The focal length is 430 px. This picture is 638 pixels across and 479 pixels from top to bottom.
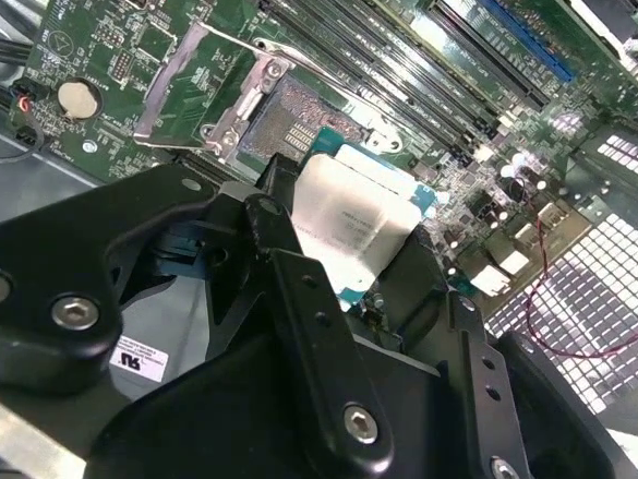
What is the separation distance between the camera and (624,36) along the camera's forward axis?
16.8cm

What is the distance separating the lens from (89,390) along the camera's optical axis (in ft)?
0.206

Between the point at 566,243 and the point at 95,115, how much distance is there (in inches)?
11.31

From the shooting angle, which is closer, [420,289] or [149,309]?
[420,289]

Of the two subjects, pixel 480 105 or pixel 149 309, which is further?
pixel 480 105

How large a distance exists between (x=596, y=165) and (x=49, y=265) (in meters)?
0.282

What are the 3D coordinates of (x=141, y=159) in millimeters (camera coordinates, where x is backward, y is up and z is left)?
(-256, 48, 106)

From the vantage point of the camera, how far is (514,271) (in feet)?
0.911

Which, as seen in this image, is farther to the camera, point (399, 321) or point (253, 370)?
point (399, 321)

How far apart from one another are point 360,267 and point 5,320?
0.110 m

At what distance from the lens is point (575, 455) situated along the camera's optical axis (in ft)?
0.297

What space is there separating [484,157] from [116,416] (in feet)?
0.767

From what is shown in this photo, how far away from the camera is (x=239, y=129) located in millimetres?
246

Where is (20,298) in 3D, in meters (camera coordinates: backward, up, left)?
(-0.061, -0.008, 0.042)

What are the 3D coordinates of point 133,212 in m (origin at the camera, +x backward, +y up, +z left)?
(-0.088, 0.006, 0.038)

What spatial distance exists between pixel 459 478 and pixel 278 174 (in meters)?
0.097

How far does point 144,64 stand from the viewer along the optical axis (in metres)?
0.228

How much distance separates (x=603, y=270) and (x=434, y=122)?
12.3 cm

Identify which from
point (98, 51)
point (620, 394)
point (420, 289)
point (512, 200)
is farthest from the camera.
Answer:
point (512, 200)

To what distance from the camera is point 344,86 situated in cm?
23.8

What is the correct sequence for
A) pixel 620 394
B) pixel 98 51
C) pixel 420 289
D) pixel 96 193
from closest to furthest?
1. pixel 96 193
2. pixel 420 289
3. pixel 620 394
4. pixel 98 51

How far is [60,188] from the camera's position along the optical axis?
23.7 cm

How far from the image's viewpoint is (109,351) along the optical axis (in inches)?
2.49
